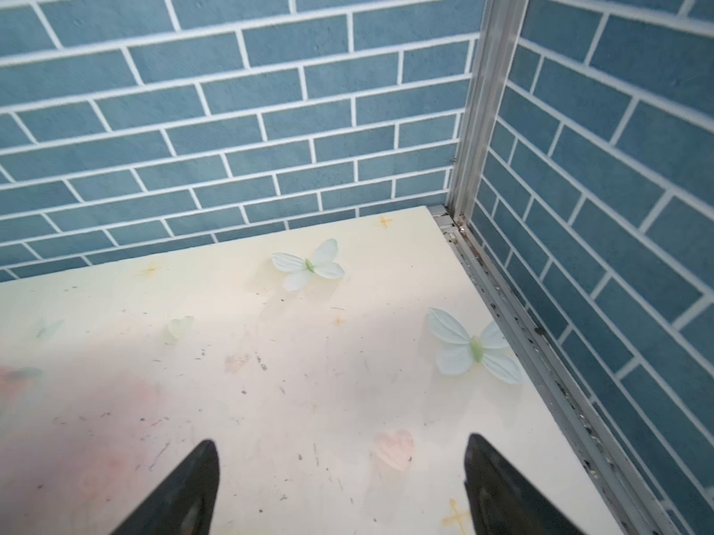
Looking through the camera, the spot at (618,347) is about 307 mm away.
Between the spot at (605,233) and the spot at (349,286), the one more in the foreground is the spot at (605,233).
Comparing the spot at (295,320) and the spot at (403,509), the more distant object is the spot at (295,320).
